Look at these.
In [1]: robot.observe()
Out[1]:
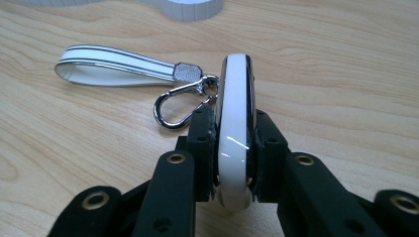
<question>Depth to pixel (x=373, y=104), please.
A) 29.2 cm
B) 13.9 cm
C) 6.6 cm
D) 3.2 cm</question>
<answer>B</answer>
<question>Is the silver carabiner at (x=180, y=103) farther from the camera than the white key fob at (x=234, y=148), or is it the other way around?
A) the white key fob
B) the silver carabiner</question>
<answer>B</answer>
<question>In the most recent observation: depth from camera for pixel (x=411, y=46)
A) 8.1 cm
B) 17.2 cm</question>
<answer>B</answer>
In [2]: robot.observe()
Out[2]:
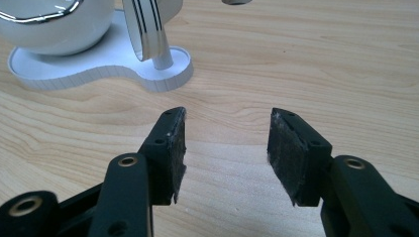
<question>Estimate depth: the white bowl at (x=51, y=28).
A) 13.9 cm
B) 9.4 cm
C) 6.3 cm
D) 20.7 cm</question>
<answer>D</answer>
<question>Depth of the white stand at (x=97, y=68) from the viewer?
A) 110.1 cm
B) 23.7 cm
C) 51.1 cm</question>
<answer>B</answer>
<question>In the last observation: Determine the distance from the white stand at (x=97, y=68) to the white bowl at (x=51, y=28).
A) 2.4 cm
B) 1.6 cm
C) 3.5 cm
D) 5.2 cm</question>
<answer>D</answer>
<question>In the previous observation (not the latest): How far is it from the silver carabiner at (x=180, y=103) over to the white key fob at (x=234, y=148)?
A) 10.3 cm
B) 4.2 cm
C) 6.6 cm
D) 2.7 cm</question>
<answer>C</answer>
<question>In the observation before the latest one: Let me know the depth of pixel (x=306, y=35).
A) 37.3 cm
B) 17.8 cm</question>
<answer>B</answer>
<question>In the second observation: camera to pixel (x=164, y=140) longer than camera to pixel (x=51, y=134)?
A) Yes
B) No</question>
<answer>B</answer>
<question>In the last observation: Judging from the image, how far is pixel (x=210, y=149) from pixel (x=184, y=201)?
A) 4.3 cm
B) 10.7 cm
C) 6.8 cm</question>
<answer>A</answer>
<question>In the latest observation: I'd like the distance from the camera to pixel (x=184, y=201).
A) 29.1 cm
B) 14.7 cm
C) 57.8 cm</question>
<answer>B</answer>
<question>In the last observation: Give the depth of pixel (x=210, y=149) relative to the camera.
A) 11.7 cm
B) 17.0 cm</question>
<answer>B</answer>
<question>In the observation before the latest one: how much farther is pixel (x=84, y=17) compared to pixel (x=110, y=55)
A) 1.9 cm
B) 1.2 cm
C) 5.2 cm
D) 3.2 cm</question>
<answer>C</answer>
